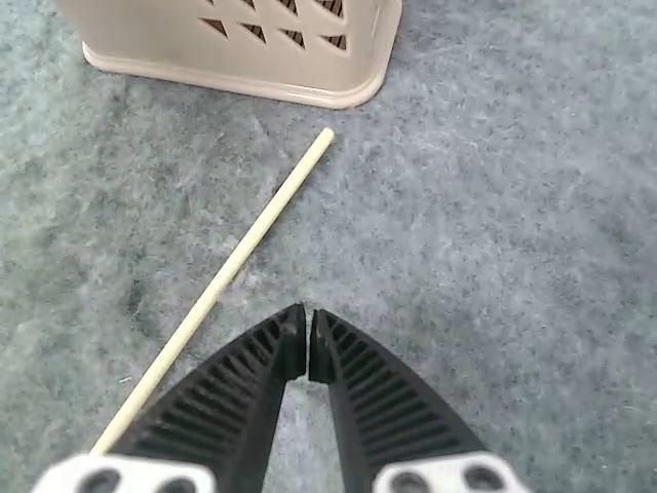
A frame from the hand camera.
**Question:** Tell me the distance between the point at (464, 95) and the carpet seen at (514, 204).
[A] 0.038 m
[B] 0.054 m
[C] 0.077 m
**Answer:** [B] 0.054 m

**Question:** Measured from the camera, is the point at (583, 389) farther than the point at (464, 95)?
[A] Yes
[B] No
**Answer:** [B] No

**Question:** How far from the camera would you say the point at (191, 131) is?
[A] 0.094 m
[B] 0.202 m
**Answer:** [B] 0.202 m

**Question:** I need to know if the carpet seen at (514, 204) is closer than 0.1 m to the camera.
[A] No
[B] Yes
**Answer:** [A] No

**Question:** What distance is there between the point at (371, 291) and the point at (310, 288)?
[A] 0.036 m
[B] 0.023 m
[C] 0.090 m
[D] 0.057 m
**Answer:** [B] 0.023 m

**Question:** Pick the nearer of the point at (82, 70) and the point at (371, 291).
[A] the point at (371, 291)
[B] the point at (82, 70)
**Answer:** [A] the point at (371, 291)

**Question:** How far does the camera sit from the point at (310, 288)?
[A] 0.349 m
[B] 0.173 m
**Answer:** [B] 0.173 m

